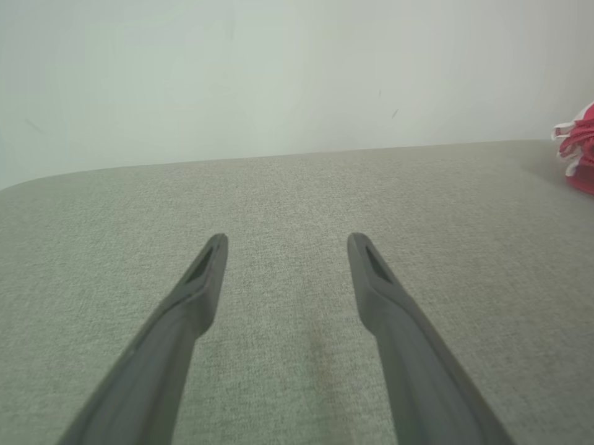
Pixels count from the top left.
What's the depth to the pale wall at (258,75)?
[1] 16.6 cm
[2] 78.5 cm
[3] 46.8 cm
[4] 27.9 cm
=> 3
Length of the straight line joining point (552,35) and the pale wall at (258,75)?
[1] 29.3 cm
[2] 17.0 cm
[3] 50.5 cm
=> 3
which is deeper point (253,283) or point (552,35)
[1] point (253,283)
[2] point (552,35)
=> 2
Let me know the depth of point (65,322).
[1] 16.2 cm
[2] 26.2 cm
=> 1
